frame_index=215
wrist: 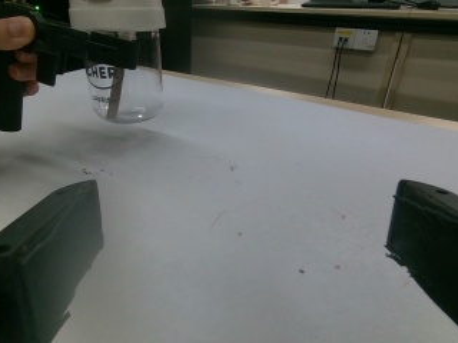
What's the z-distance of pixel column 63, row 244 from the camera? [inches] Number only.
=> 2.7
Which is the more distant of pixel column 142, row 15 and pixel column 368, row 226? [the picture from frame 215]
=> pixel column 142, row 15
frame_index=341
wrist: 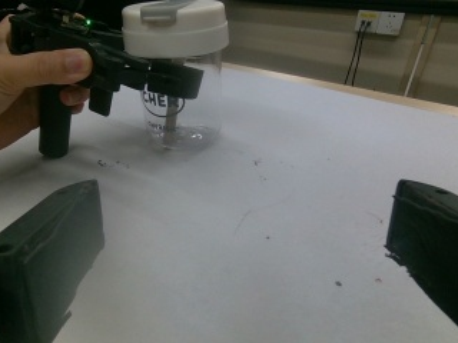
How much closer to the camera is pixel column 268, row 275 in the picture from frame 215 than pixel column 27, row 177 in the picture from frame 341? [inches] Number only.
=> 2.3
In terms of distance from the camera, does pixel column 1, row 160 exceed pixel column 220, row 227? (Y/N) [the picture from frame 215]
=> Y
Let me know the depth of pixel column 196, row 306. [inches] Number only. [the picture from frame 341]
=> 5.9
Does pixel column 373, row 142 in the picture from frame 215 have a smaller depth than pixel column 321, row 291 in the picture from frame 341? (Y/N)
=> N
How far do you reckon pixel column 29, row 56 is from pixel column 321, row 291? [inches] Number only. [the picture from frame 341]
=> 8.5
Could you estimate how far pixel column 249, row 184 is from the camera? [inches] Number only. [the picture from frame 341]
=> 9.4
